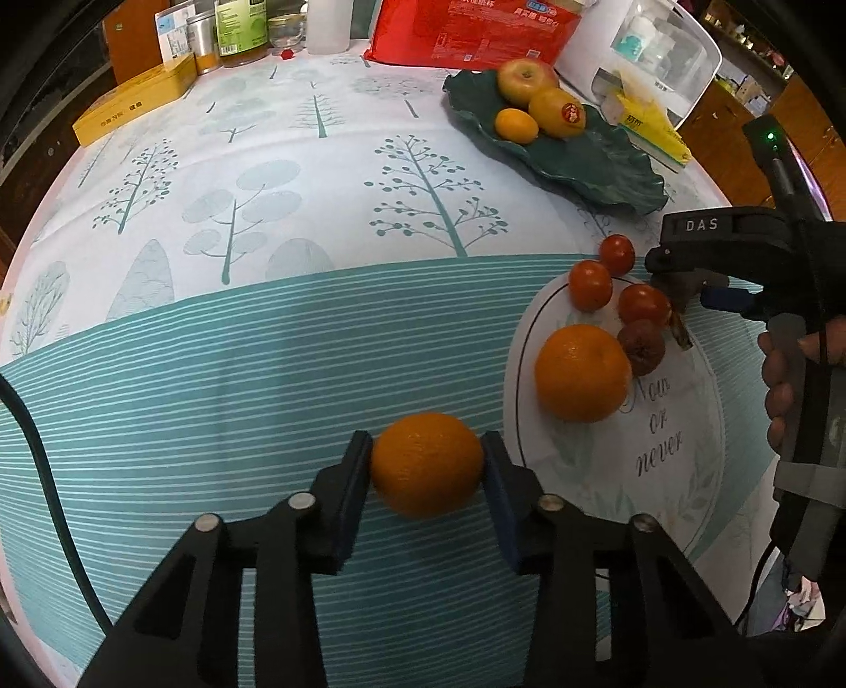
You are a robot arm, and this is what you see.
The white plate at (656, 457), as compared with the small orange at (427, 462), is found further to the right in the image.
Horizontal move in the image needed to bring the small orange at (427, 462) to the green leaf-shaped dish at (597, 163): right.
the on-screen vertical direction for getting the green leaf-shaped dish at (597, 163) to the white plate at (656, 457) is down
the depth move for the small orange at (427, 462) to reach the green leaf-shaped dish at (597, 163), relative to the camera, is farther
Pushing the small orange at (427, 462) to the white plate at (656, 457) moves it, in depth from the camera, farther
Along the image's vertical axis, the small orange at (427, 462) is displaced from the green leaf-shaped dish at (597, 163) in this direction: down.
